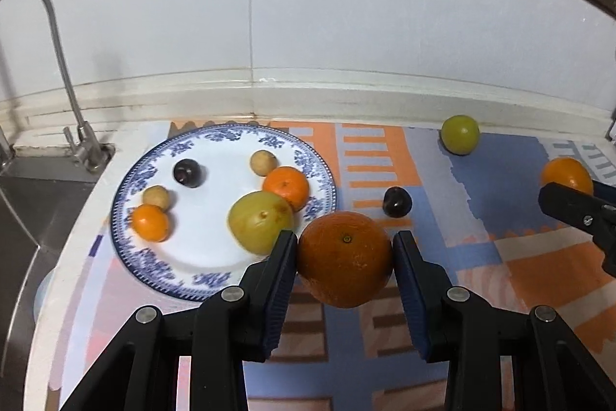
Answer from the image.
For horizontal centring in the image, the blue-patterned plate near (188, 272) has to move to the right.
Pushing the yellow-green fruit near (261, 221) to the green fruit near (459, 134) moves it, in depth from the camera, farther
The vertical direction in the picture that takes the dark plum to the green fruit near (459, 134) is up.
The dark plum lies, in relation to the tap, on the right side of it in the image.
